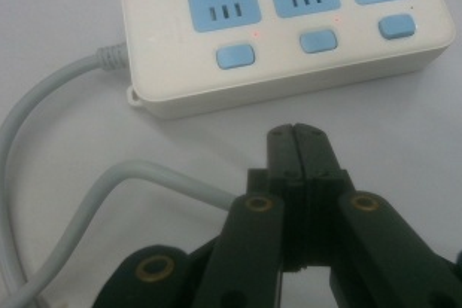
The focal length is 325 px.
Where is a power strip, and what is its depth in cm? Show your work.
Location: (285, 24)
Endpoints: (127, 52), (443, 0)
Size in the image = √((443 - 127)² + (52 - 0)²) = 320 px
Actual size ≈ 16.4 cm
Distance from the camera = focal length × actual size / size in the image = 325 × 16.4 / 320 = 16.7 cm
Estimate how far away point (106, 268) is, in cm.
15.6
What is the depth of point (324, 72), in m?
0.159
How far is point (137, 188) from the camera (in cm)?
16.6
